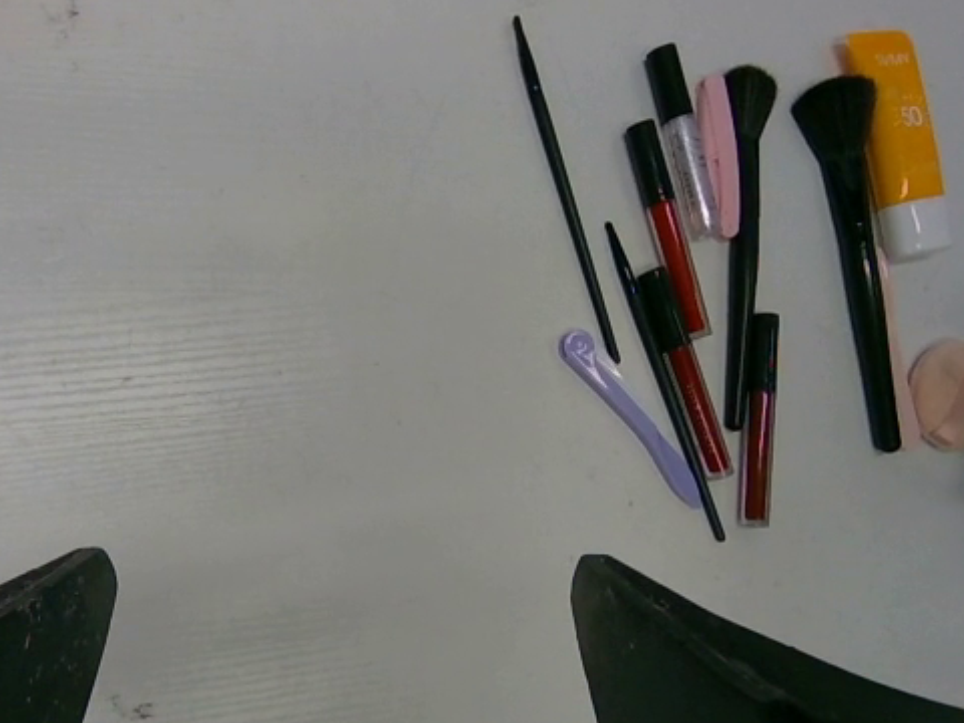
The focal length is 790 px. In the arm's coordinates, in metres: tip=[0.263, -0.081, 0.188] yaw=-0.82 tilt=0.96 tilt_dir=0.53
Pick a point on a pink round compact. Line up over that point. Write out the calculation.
Pink round compact: at (952, 374)
Going straight down, the gripper lands at: (233, 537)
Offset right in the picture ~ 0.371 m
Offset up in the picture ~ 0.082 m
Picture right, in the arm's axes = (cos(yaw), sin(yaw)) = (cos(-0.82), sin(-0.82)) = (0.682, -0.731)
Picture up, in the arm's axes = (-sin(yaw), cos(yaw)) = (0.731, 0.682)
Move = offset right * picture right + offset up * picture up = 0.371 * (0.682, -0.731) + 0.082 * (0.731, 0.682) = (0.313, -0.215) m
Target = tip + move = (0.263, -0.081) + (0.313, -0.215) = (0.576, -0.296) m
Distance to move = sqrt(0.313**2 + (-0.215)**2) = 0.380 m
Lined up already (within 0.02 m)? 0.380 >= 0.02, so no
